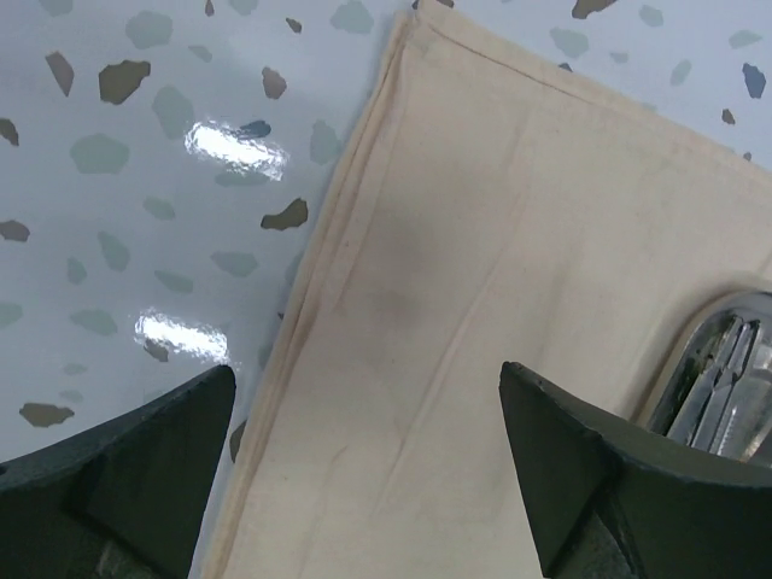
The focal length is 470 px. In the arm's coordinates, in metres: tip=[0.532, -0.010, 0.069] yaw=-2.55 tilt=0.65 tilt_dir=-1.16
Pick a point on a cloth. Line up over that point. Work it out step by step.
Cloth: pixel (519, 216)
Spot straight below the gripper: (357, 327)
Offset right in the picture ≈ 0.068 m
Offset up in the picture ≈ 0.046 m
Picture right, in the arm's axes = (cos(yaw), sin(yaw)) = (cos(-2.55), sin(-2.55)) = (-0.830, -0.558)
Picture up, in the arm's axes = (-sin(yaw), cos(yaw)) = (0.558, -0.830)
Move = offset right × picture right + offset up × picture up = 0.068 × (-0.830, -0.558) + 0.046 × (0.558, -0.830) = (-0.031, -0.076) m
New position = tip + move = (0.532, -0.010) + (-0.031, -0.076) = (0.501, -0.086) m
Length of the move = √((-0.031)² + (-0.076)²) = 0.082 m
Lined up already (within 0.02 m)? 0.082 ≥ 0.02, so no
